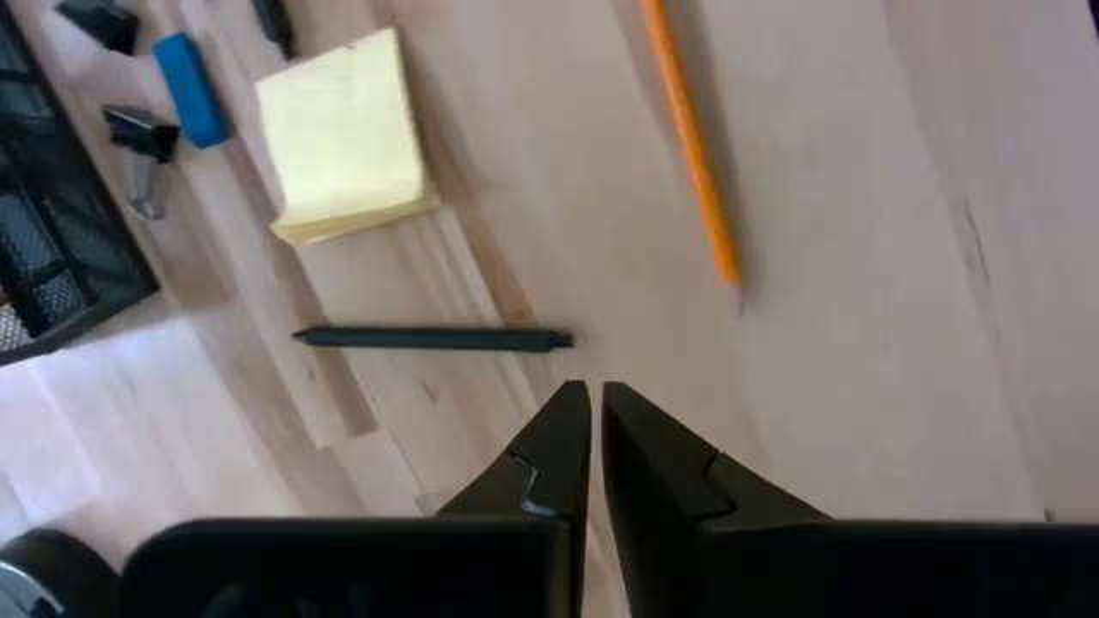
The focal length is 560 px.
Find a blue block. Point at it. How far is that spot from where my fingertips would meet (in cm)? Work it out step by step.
Where the fingertips would meet: pixel (605, 411), depth ≈ 11.0 cm
Blue block: pixel (189, 86), depth ≈ 26.0 cm
Forward = object depth - fingertip depth = 26.0 - 11.0 = 15.0 cm
Right of the fingertips ≈ -18.2 cm
Down from the fingertips ≈ -12.6 cm
Straight-line distance = sqrt(forward^2 + right^2 + down^2) = sqrt(15.0^2 + (-18.2)^2 + (-12.6)^2) = 26.7 cm
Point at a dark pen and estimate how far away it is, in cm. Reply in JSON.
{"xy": [430, 337], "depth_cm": 25.9}
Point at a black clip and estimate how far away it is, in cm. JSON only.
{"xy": [139, 127], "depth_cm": 26.8}
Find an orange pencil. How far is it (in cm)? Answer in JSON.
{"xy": [689, 139], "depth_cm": 20.8}
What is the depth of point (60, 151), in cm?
28.5
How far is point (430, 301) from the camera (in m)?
0.259
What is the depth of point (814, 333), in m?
0.216
